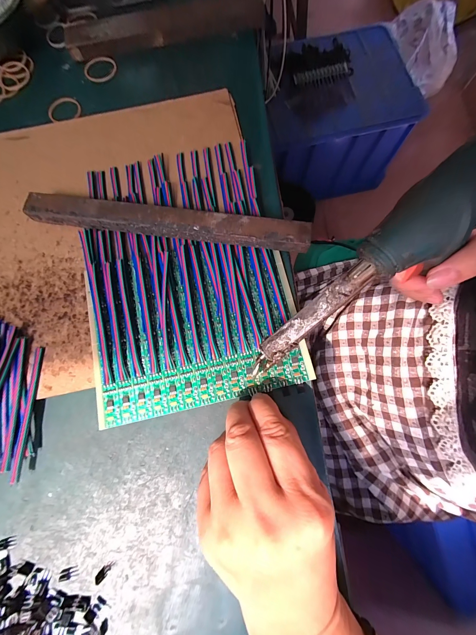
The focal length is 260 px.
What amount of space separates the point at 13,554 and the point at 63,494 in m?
0.048

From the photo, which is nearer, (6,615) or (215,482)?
(215,482)

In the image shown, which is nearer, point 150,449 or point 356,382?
point 150,449

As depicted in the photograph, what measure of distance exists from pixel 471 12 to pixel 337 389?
1.962 meters

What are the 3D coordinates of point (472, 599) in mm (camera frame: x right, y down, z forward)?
(438, 526, 477)

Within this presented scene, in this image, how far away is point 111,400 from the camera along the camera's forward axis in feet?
0.634

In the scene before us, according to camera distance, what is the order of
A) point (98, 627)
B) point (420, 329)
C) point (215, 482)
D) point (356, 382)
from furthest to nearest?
point (356, 382)
point (420, 329)
point (98, 627)
point (215, 482)

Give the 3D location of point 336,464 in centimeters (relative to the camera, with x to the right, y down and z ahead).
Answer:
(11.7, 17.4, 30.1)

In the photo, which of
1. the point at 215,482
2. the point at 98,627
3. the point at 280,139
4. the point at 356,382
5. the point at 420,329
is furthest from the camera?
the point at 280,139

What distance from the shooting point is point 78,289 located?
0.708ft

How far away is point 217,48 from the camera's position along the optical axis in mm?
266

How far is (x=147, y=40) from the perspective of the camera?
266 millimetres

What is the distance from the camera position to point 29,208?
0.699ft

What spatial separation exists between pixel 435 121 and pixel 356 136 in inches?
25.42

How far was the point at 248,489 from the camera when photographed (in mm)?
126

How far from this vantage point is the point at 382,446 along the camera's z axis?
0.931ft

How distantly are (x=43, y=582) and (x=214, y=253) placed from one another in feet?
0.870

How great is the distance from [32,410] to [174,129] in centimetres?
27.7

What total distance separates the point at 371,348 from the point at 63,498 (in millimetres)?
307

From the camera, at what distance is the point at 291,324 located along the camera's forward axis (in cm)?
16.0

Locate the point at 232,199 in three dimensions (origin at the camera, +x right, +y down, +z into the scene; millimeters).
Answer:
(-5, -105, 227)

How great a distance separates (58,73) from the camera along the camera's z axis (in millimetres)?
273

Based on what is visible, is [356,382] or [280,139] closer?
[356,382]
